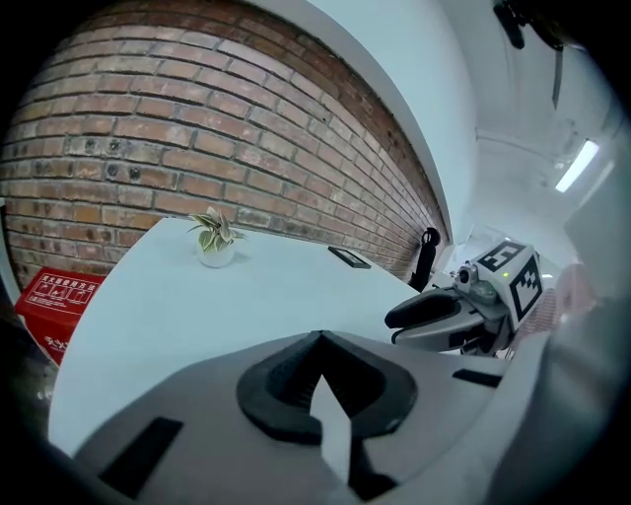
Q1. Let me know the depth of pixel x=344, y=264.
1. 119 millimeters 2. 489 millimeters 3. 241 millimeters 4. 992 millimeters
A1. 2

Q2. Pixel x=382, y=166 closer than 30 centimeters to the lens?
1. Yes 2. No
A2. 2

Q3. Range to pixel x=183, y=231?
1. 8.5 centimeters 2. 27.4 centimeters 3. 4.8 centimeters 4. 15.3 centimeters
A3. 2

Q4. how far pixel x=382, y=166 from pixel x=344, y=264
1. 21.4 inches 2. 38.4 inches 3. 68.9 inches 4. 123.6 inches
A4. 1

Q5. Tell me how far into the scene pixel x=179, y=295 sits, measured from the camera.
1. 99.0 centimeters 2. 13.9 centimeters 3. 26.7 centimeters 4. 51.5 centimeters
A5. 2

